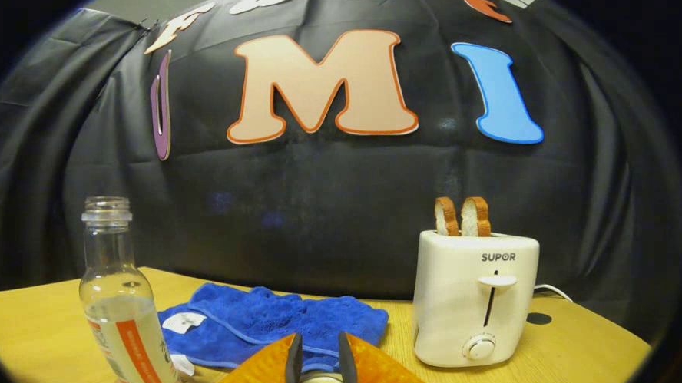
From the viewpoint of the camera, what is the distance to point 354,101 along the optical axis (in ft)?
1.492

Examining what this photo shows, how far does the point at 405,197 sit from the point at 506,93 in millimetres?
370

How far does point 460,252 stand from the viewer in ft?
0.692

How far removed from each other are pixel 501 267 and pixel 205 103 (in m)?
0.658

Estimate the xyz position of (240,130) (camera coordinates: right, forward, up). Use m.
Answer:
(-0.208, 0.473, 0.154)

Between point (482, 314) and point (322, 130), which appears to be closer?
point (482, 314)

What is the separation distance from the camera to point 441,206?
1.023 ft

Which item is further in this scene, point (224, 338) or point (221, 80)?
point (221, 80)

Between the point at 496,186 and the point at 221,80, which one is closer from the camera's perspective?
the point at 496,186

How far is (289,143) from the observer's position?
466 millimetres

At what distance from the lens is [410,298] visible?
0.444 meters

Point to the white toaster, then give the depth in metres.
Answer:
(475, 298), 0.192 metres

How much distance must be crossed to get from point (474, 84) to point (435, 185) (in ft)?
0.928

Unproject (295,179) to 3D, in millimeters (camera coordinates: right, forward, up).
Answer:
(-88, 468, 27)

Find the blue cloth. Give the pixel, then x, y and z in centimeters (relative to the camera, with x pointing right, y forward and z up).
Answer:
(273, 321), at (-8.9, 27.0, -19.2)

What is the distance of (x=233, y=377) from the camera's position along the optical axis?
6.7cm

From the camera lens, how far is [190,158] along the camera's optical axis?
0.501 m

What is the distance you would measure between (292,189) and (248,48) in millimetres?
429

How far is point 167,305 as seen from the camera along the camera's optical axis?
335mm
